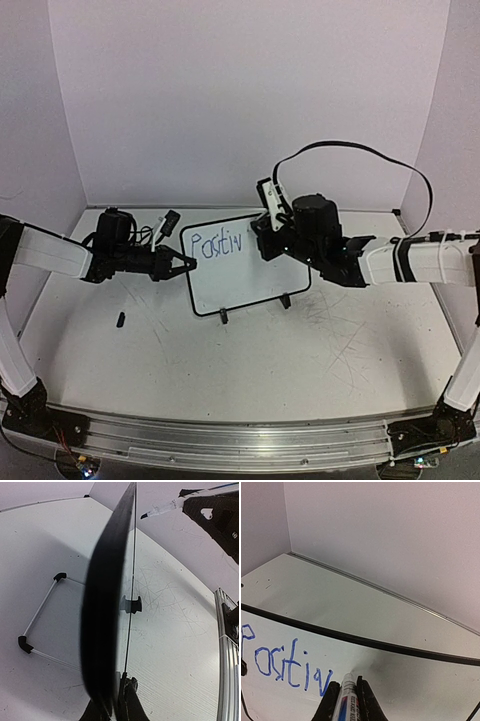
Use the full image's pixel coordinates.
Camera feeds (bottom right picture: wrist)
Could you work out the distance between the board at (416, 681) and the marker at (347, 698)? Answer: approx. 9.1 centimeters
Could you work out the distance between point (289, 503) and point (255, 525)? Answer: approx. 17.1 centimeters
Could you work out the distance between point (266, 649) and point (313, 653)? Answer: approx. 5.6 centimeters
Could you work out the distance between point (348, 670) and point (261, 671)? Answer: approx. 10.7 centimeters
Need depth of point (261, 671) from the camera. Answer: approx. 16.5 centimeters
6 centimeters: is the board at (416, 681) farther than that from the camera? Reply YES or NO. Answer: YES
